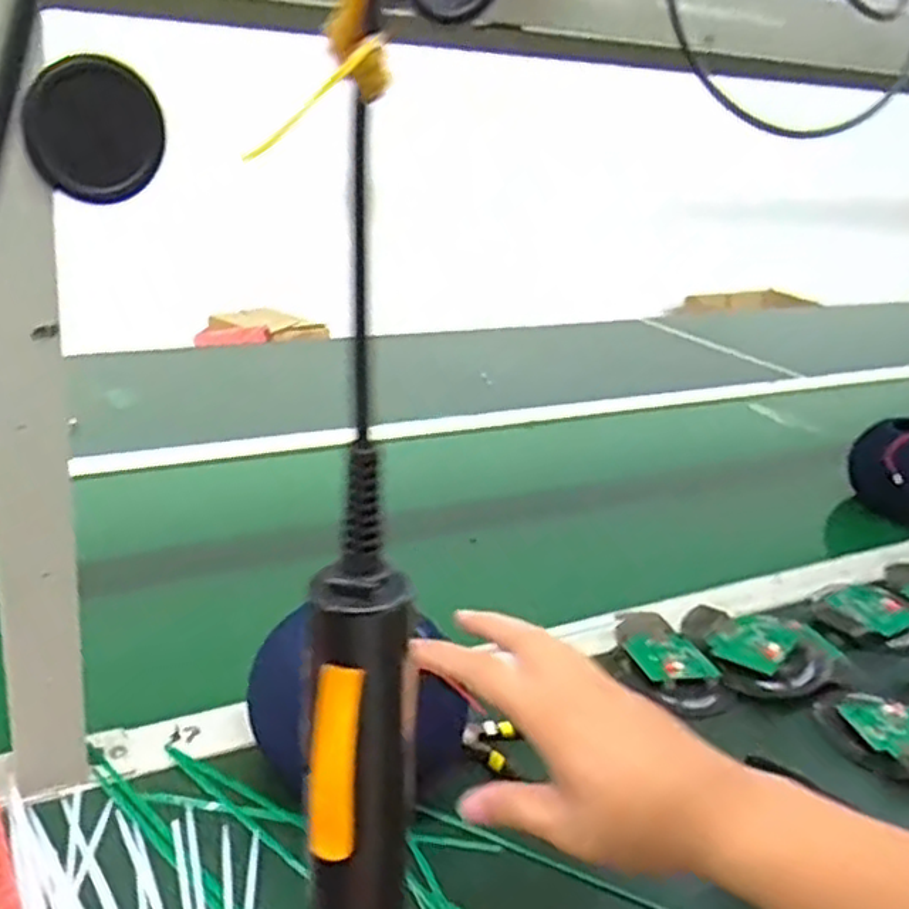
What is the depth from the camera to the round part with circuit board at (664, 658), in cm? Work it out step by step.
Edge pixels: (617, 620), (721, 709)
Actual size across the line of sight ≈ 10.8 cm
Size in pixels = √((721 − 617)² + (709 − 620)²) = 137 px
Focal length ≈ 860 px
Depth = focal length × actual size / size in pixels = 860 × 10.8 / 137 = 67.8 cm
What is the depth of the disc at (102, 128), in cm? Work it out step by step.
Edge pixels: (93, 53), (93, 204)
Actual size across the line of sight ≈ 6.7 cm
Size in pixels = 204 − 53 = 151 px
Depth = focal length × actual size / size in pixels = 860 × 6.7 / 151 = 38.2 cm
